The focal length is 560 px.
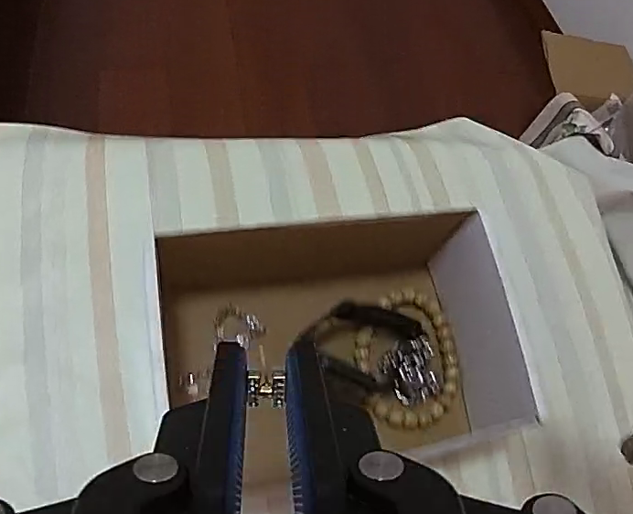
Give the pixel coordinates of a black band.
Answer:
(359, 317)

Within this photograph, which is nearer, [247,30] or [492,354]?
[492,354]

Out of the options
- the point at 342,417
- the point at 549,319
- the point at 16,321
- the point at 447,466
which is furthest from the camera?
the point at 549,319

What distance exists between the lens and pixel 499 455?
1.054ft

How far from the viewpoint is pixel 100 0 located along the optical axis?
0.972m

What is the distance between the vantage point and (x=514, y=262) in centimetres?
38.2

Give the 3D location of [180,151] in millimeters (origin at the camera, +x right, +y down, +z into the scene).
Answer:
(-89, -69, 357)

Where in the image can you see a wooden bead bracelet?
[427, 322]

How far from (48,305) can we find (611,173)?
0.760 metres

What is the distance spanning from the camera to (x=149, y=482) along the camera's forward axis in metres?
0.078

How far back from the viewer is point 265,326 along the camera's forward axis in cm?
32.1

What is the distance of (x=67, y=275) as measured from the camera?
30.5 centimetres

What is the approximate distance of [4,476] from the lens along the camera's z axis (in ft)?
0.822

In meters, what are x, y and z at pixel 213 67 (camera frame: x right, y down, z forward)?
(-0.184, -0.344, 0.963)

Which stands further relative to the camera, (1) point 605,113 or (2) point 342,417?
(1) point 605,113

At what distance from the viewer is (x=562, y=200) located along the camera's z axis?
0.418 meters

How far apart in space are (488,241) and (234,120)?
70.5 cm

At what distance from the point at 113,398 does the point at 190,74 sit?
78.1 centimetres

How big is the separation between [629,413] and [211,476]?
37.4cm

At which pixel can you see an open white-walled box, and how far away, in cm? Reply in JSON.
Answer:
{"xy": [487, 313], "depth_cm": 30.2}
